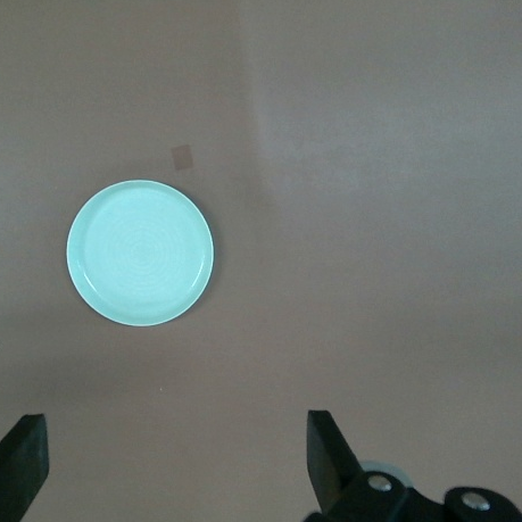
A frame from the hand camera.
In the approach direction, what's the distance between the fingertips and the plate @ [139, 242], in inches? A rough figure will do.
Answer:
Approx. 16 in.
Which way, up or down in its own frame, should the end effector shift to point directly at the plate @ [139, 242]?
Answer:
Move up.
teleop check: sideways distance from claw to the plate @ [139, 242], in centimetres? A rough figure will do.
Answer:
That's 8 cm to the left.
